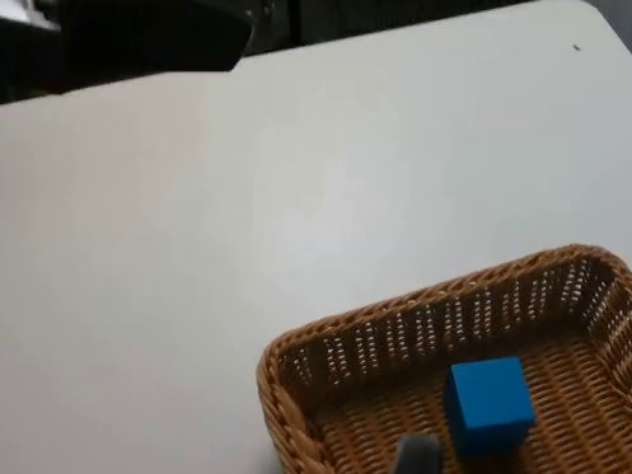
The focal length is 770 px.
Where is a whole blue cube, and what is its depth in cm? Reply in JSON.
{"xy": [487, 400], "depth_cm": 52.2}
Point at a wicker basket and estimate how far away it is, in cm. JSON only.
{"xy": [631, 432], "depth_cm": 58.1}
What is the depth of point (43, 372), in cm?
57.2
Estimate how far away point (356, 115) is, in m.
0.743
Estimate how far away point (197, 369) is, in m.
0.585
